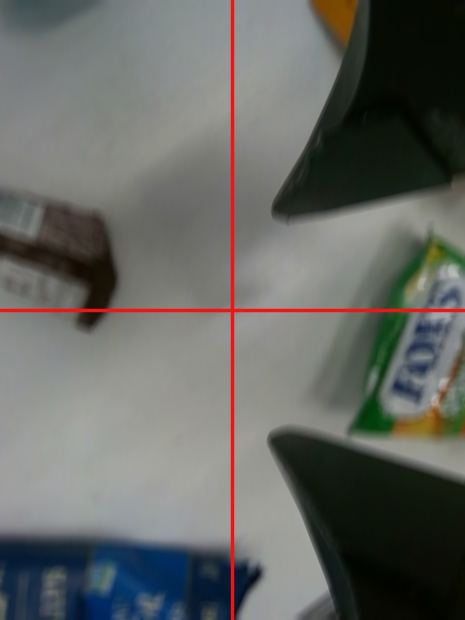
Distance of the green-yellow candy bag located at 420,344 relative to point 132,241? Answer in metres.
Just about 0.182 m.
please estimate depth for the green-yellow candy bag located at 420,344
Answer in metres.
0.232 m from the camera.
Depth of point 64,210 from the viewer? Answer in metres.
About 0.187 m from the camera.
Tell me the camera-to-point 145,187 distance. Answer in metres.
It's roughly 0.203 m from the lens.
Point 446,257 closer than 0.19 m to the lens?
no
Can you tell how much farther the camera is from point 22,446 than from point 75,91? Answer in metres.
Roughly 0.043 m.
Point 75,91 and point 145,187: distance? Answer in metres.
Straight line: 0.055 m.
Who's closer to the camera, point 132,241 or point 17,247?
The nearer one is point 17,247.
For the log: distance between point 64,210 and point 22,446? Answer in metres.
About 0.145 m apart.
